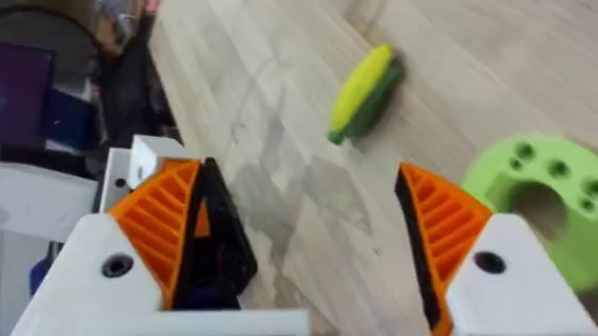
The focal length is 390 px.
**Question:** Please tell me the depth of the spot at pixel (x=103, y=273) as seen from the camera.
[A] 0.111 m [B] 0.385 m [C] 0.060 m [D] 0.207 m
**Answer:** A

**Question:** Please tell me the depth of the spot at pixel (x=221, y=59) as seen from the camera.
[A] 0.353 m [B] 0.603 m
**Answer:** B

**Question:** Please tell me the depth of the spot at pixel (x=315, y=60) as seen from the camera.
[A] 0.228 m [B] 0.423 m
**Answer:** B

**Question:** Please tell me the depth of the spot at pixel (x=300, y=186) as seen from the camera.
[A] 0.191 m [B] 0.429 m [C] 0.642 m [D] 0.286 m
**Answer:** B

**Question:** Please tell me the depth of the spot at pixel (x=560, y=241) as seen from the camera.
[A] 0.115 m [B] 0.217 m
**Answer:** B

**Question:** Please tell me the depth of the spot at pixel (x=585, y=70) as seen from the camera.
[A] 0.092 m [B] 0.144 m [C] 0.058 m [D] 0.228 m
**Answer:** D

